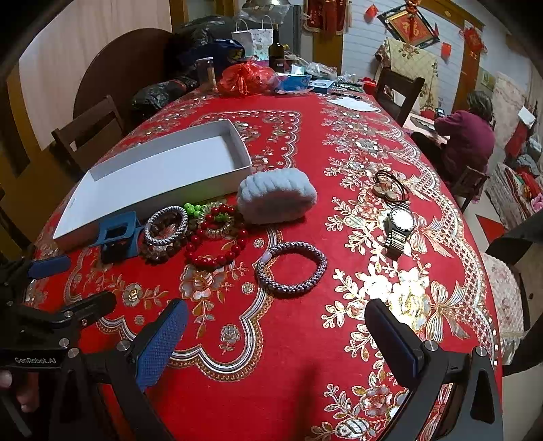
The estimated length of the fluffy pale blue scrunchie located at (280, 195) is 8.0 centimetres.
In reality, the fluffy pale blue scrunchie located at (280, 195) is 5.6 centimetres wide.
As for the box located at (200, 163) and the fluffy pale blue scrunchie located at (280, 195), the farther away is the box.
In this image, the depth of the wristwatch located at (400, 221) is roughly 21.1 centimetres.
